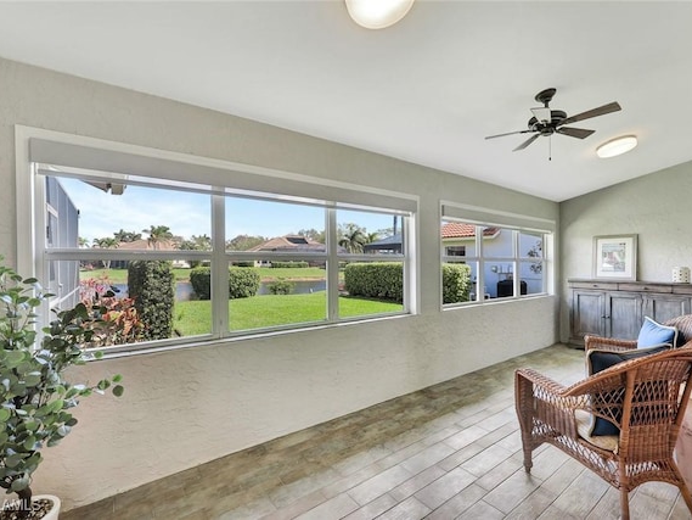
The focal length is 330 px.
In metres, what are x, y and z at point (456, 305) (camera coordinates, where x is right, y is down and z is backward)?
(1.35, 0.55, -3.96)

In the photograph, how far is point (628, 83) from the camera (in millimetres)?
2398

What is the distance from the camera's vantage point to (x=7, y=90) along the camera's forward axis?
5.58 ft

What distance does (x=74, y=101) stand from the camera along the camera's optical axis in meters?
1.86

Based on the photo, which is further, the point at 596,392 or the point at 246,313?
the point at 246,313

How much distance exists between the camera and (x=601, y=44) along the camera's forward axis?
77.6 inches

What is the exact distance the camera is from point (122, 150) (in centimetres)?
197

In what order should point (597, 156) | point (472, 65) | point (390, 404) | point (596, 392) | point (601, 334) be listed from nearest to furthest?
point (596, 392)
point (472, 65)
point (390, 404)
point (597, 156)
point (601, 334)

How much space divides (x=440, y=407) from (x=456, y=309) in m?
1.19

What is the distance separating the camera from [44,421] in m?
1.30

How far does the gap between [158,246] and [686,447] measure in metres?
3.45

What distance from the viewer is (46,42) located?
1603 mm

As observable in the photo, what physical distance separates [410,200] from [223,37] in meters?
2.23

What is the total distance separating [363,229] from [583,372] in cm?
321

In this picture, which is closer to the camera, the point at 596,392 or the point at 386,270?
the point at 596,392

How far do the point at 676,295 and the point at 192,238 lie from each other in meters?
5.55

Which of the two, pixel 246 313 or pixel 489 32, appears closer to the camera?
pixel 489 32

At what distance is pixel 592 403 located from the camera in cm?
165

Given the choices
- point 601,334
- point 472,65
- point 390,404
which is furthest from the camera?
point 601,334

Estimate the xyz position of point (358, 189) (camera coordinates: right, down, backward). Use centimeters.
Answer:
(11, -65, -300)

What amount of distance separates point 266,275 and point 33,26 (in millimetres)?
1833

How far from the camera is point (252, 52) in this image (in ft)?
5.79

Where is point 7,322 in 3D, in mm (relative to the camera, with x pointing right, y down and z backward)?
(-1590, 293, -1533)
